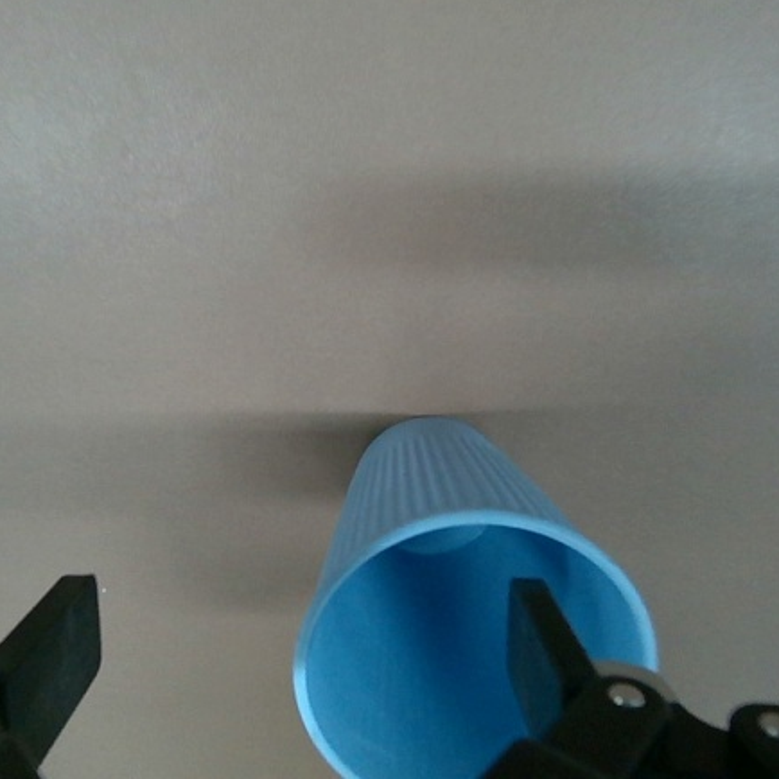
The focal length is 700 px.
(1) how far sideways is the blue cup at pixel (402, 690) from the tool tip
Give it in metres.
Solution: Right by 0.027 m
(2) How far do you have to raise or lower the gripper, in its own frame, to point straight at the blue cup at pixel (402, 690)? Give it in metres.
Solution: Down by 0.037 m
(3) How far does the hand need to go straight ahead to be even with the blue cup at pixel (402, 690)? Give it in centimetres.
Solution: 3.3 cm
